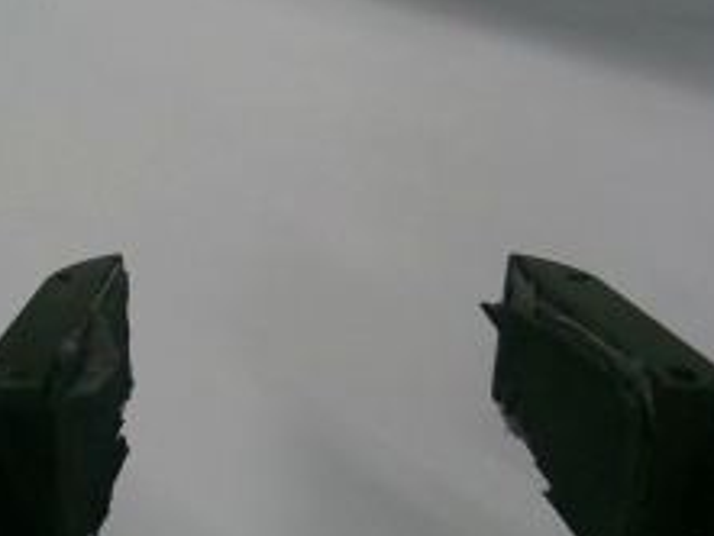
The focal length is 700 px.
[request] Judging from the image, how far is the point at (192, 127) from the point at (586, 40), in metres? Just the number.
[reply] 0.124
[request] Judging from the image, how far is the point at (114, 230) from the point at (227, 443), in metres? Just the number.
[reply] 0.081
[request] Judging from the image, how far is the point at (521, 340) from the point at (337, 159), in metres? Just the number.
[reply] 0.126
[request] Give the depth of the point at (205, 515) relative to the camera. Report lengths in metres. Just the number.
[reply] 0.169
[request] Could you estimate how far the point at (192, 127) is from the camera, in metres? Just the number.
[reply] 0.230
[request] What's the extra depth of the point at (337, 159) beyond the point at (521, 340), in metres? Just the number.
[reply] 0.115
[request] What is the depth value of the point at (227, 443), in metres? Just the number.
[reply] 0.177
